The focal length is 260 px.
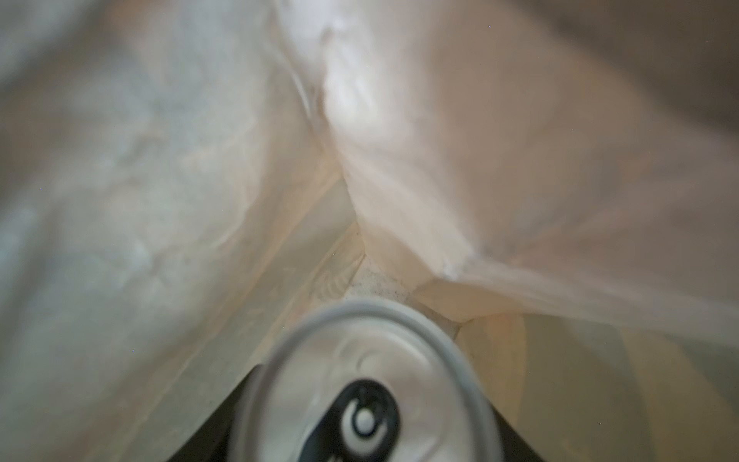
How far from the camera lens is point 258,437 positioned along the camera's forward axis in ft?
0.251

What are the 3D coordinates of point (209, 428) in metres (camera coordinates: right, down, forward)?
(-0.037, 0.047, 0.065)

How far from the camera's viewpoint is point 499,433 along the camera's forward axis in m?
0.061

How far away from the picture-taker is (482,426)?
65 millimetres

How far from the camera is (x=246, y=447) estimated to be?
74 mm

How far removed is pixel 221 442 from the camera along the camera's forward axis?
6.3 cm

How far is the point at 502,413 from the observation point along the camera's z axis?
0.182 meters

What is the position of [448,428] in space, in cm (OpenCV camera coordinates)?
(2.8, 5.6, 7.8)

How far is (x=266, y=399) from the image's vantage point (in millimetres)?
81

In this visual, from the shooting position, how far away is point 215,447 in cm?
6.1

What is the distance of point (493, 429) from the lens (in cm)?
6.2
